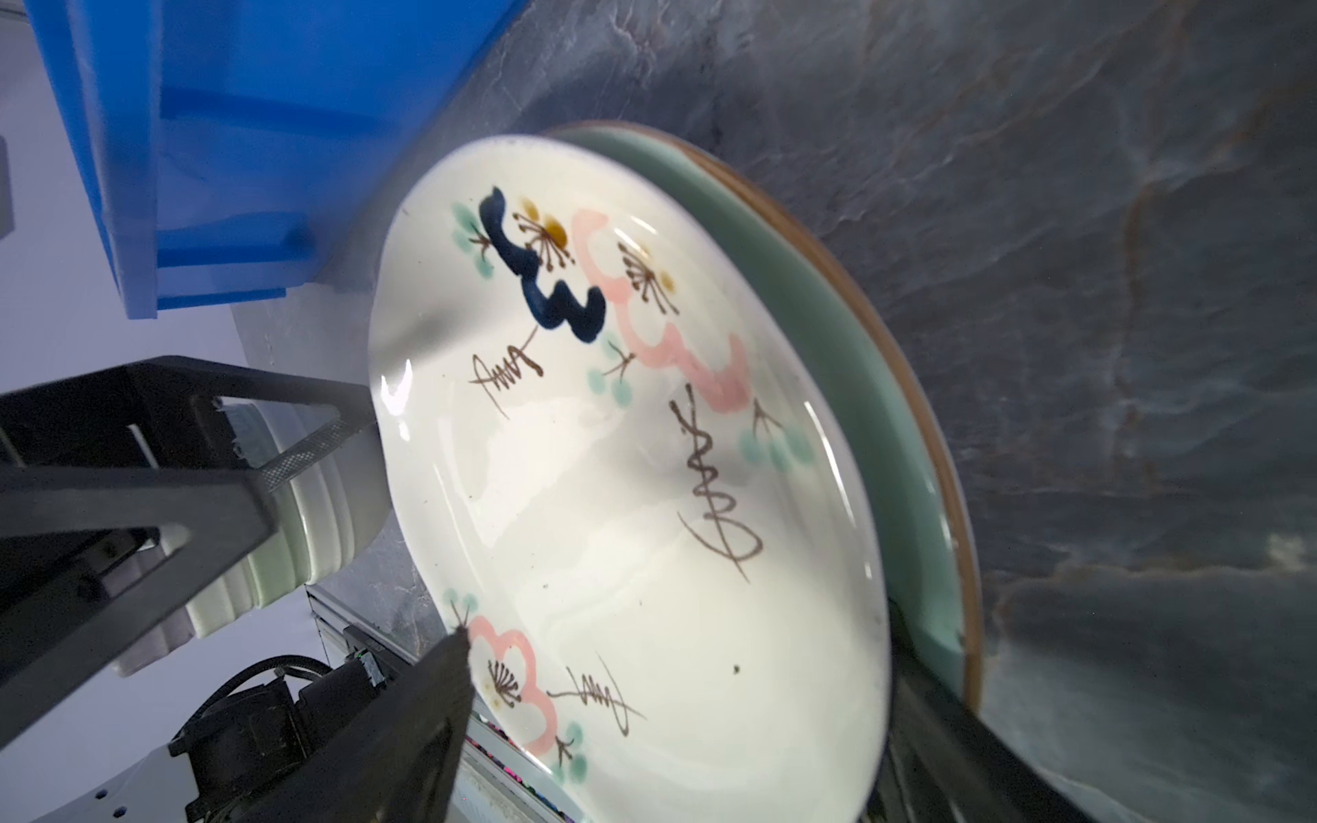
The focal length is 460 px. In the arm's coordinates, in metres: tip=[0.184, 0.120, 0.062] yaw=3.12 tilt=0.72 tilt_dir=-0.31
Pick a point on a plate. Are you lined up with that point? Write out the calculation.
Plate: pixel (628, 487)
Going straight down, the gripper lands at: (734, 585)
Error right in the image ≈ -0.038 m
Error up in the image ≈ 0.012 m
Image right, in the arm's axes = (cos(yaw), sin(yaw)) = (cos(3.12), sin(3.12)) = (-1.000, 0.022)
Image up, in the arm's axes = (-sin(yaw), cos(yaw)) = (-0.022, -1.000)
Move = error right * image right + error up * image up = -0.038 * (-1.000, 0.022) + 0.012 * (-0.022, -1.000) = (0.038, -0.013) m
Target = tip + move = (0.184, 0.120) + (0.038, -0.013) = (0.222, 0.107) m
Length of the move = sqrt(0.038^2 + (-0.013)^2) = 0.040 m
Lined up (within 0.02 m)? 0.040 >= 0.02, so no
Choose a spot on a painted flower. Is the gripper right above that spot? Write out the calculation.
Painted flower: pixel (501, 653)
Going straight down, the gripper lands at: (734, 585)
Error right in the image ≈ -0.099 m
Error up in the image ≈ -0.071 m
Image right, in the arm's axes = (cos(yaw), sin(yaw)) = (cos(3.12), sin(3.12)) = (-1.000, 0.022)
Image up, in the arm's axes = (-sin(yaw), cos(yaw)) = (-0.022, -1.000)
Move = error right * image right + error up * image up = -0.099 * (-1.000, 0.022) + (-0.071) * (-0.022, -1.000) = (0.101, 0.069) m
Target = tip + move = (0.184, 0.120) + (0.101, 0.069) = (0.285, 0.189) m
Length of the move = sqrt(0.101^2 + 0.069^2) = 0.122 m
Lined up (within 0.02 m)? 0.122 >= 0.02, so no
